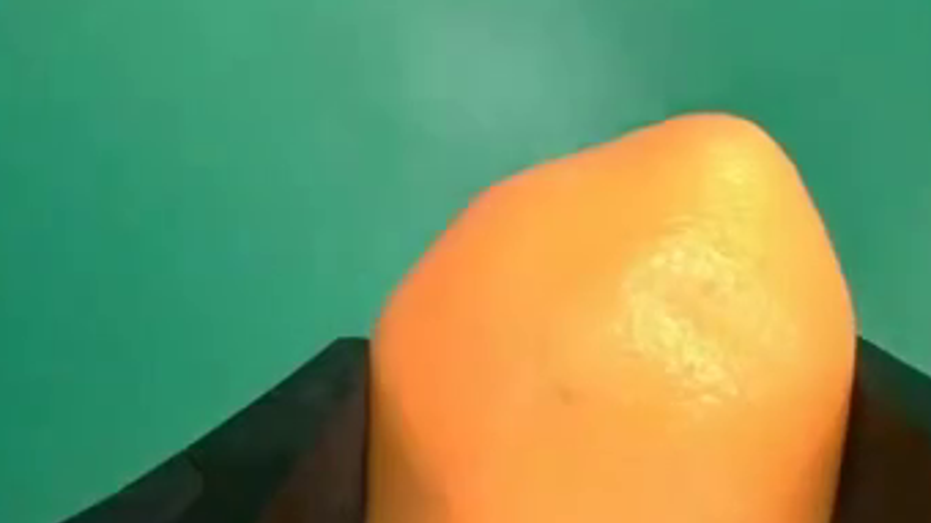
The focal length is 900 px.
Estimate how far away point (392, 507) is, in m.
0.10
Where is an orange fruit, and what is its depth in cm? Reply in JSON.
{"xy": [617, 346], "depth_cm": 8.7}
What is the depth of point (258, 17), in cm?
26.1
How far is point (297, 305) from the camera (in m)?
0.27
